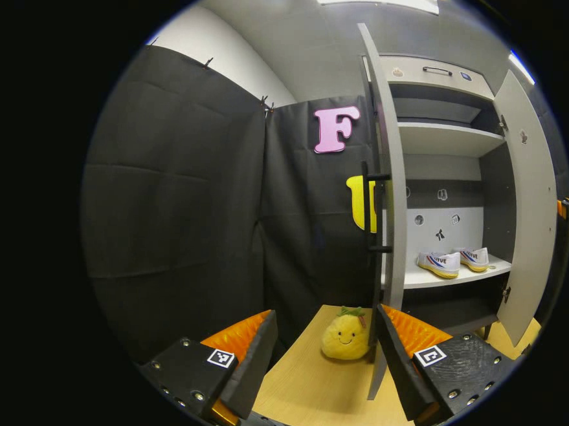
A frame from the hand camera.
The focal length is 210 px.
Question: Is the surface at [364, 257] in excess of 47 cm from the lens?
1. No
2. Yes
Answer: 2. Yes

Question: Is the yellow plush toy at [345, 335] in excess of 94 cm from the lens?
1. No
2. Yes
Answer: 1. No

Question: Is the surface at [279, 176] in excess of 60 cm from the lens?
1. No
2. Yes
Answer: 2. Yes

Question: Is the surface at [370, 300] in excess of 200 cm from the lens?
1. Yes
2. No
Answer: 2. No

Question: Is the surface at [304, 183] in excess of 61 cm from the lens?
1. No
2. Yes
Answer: 2. Yes

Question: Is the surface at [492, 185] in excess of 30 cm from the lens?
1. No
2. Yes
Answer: 2. Yes

